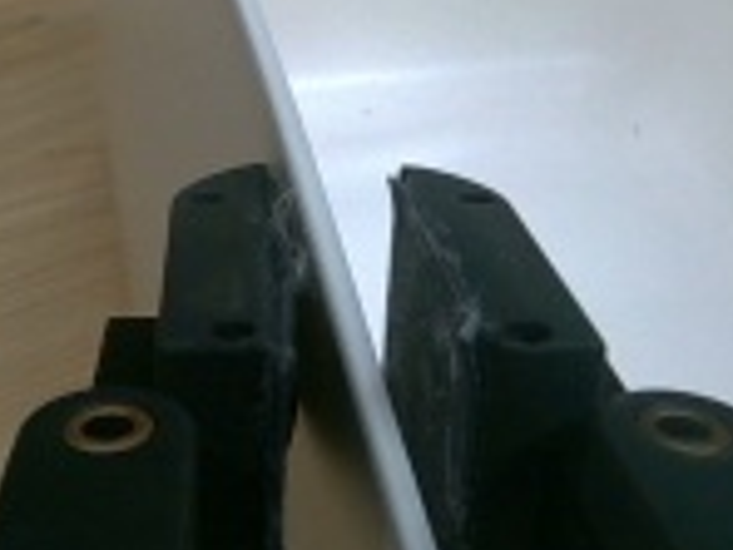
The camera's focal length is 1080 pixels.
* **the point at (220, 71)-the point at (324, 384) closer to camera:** point at (324, 384)
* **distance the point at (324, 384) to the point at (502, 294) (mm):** 17
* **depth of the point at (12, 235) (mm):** 269
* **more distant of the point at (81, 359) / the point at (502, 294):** point at (81, 359)
